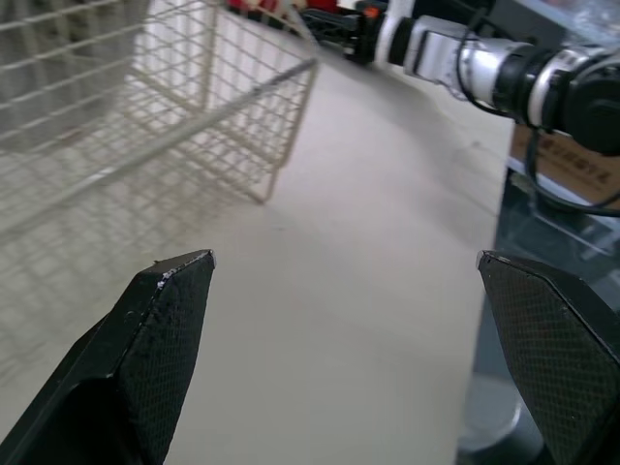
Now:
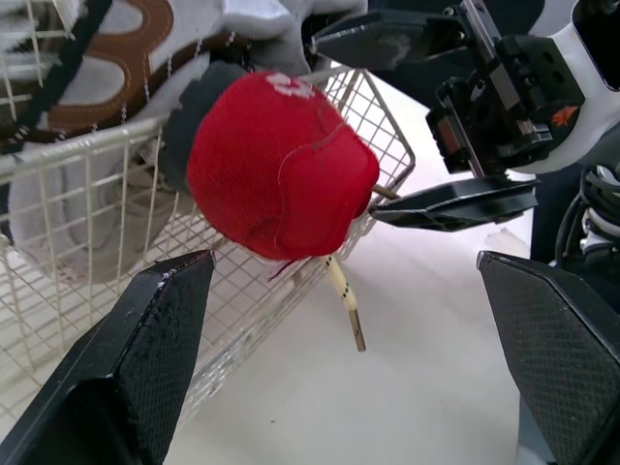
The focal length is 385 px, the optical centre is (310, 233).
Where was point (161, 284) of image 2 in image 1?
on the gripper
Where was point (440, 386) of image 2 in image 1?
[373, 331]
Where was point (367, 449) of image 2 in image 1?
[266, 416]
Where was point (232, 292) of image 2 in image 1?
[107, 240]
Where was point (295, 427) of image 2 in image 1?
hidden
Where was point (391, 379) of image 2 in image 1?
[310, 328]
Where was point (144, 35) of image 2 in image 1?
out of view
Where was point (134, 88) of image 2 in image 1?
out of view
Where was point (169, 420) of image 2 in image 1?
on the gripper
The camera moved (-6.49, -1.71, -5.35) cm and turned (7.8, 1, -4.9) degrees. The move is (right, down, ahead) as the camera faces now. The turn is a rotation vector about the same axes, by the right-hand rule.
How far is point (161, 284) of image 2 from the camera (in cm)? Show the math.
Same point in image 1: it moves with the camera, so can't triangulate
Depth by eye ≈ 7.2 cm
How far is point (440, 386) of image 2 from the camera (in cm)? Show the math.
Same point in image 1: (373, 331)
Lens distortion: small
Corrected for the turn = (373, 331) rotated by (-7.8, -1, 4.9) degrees = (358, 394)
Shift in x = 358 - 440 = -82 px
Pixels from centre = 358 - 310 = 48 px
Depth = (focal length · move right - pixels from centre · move ahead) / shift = (385 · (-6.49) - 48 · (-5.35)) / (-82) = (-2498.65 - (-256.8)) / (-82) = -2241.85 / (-82) = 27.3 cm
